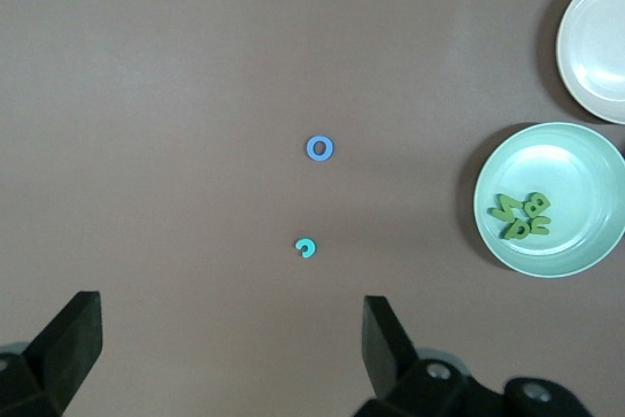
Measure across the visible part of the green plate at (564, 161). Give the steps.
True size: about 19.8 cm
Edge pixels: (549, 123), (549, 277)
Size in pixels = 277 - 123 = 154 px
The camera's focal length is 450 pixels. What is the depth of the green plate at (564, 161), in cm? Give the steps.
Depth = focal length * true size / size in pixels = 450 * 19.8 / 154 = 57.9 cm
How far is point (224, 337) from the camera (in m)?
0.596
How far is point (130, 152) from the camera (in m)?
0.577
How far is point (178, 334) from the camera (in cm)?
59.6
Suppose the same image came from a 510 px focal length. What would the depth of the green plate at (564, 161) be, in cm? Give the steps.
Depth = focal length * true size / size in pixels = 510 * 19.8 / 154 = 65.6 cm
